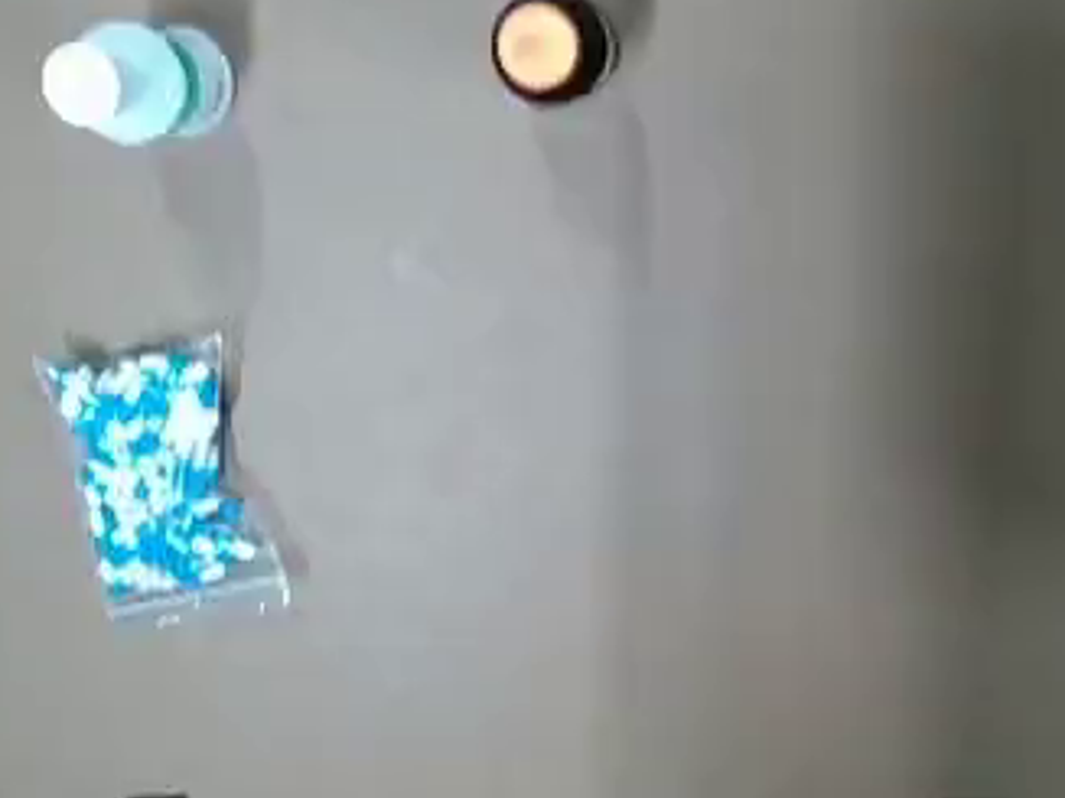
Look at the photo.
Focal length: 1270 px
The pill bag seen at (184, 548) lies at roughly 60.3 centimeters from the camera.
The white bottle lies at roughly 47.1 centimeters from the camera.
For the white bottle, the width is 4.6 centimeters.
